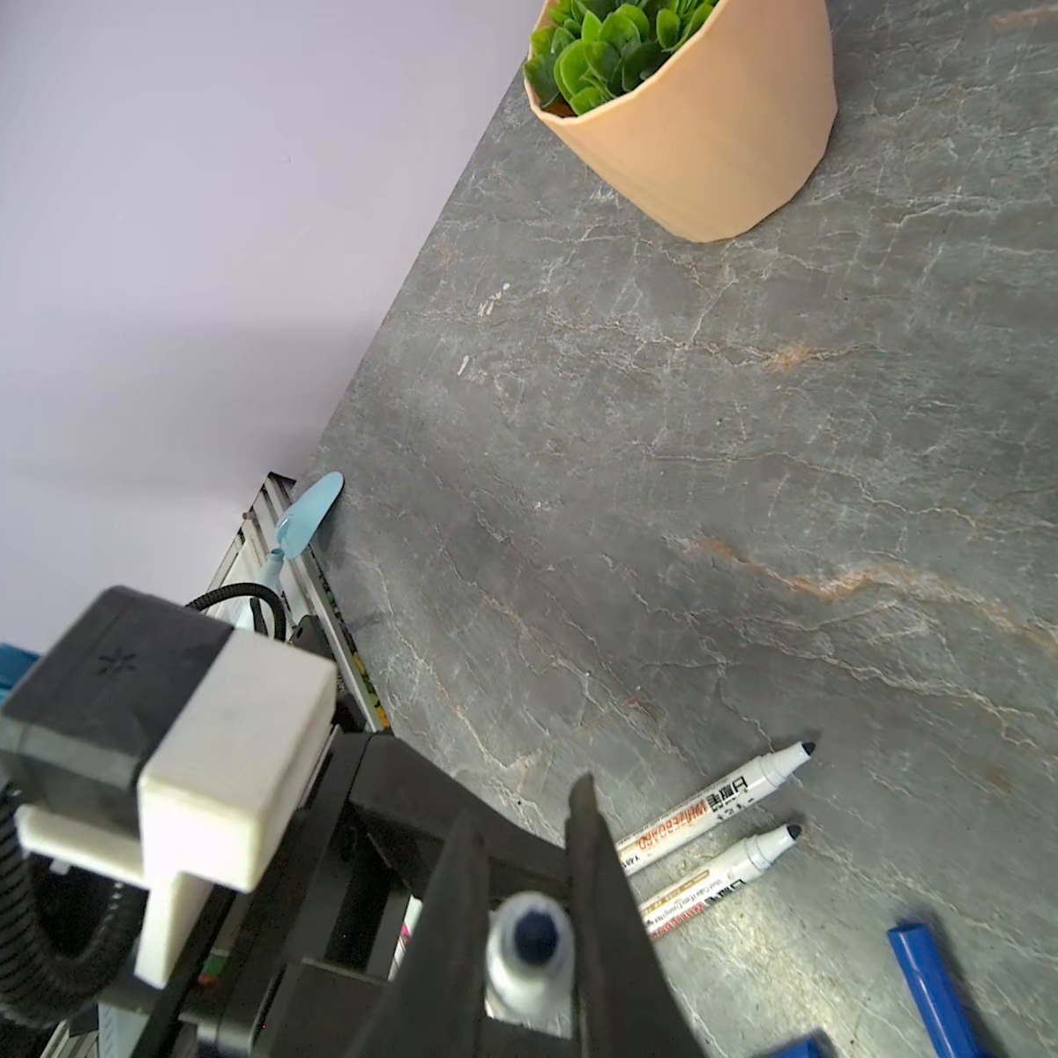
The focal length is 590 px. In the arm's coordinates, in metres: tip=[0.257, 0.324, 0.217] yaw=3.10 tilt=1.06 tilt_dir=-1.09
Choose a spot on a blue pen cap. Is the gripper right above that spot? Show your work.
Blue pen cap: pixel (911, 938)
Going straight down, the gripper lands at: (857, 798)
Offset right in the image ≈ 0.012 m
Offset up in the image ≈ -0.041 m
Image right, in the arm's axes = (cos(yaw), sin(yaw)) = (cos(3.10), sin(3.10)) = (-0.999, 0.042)
Image up, in the arm's axes = (-sin(yaw), cos(yaw)) = (-0.042, -0.999)
Move = offset right × image right + offset up × image up = 0.012 × (-0.999, 0.042) + (-0.041) × (-0.042, -0.999) = (-0.010, 0.041) m
Goal = tip + move = (0.257, 0.324) + (-0.010, 0.041) = (0.247, 0.365) m
Length of the move = √((-0.010)² + 0.041²) = 0.042 m
Lined up (within 0.02 m)? 0.042 ≥ 0.02, so no
